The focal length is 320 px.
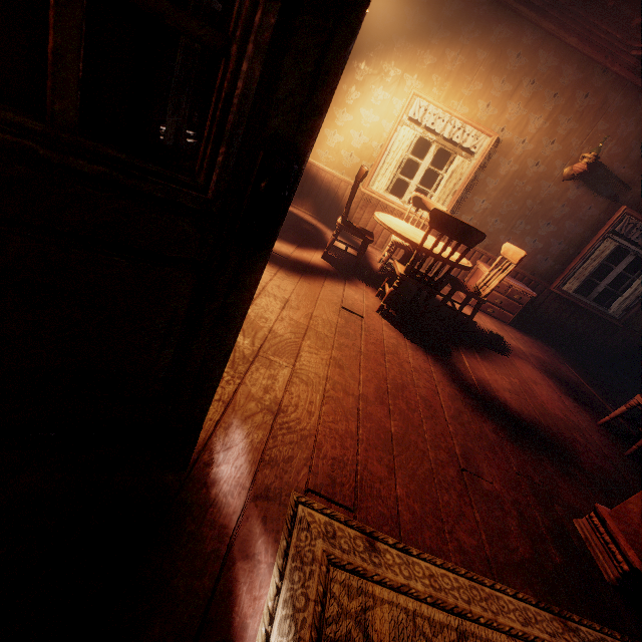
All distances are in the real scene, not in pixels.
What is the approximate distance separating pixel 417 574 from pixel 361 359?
4.78ft

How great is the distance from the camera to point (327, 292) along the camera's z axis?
11.2 feet

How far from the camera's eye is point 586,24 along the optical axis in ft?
14.2

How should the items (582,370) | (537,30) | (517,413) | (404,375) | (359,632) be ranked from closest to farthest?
(359,632)
(404,375)
(517,413)
(537,30)
(582,370)

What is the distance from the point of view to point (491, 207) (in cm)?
560

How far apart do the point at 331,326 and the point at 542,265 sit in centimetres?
516

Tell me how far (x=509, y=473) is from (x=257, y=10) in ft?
8.85

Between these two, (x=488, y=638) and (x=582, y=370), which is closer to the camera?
(x=488, y=638)

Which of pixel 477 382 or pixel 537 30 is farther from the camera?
pixel 537 30

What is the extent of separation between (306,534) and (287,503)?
14 cm

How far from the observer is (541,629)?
1369 millimetres

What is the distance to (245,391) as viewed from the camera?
1.75 m

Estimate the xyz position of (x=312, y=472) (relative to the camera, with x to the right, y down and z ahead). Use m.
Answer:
(-0.04, 0.73, 1.53)

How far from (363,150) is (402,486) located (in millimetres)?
5340

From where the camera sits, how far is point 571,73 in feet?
15.4

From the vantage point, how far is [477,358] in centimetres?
371

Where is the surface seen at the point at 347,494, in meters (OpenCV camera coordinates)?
(0.13, 0.82, 1.52)

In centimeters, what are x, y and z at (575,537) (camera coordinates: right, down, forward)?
(156, 133, 197)

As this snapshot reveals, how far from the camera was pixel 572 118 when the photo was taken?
193 inches

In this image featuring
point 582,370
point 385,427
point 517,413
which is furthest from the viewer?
point 582,370

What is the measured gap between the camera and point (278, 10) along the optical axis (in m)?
0.69

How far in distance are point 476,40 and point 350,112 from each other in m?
1.99

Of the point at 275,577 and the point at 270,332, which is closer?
the point at 275,577
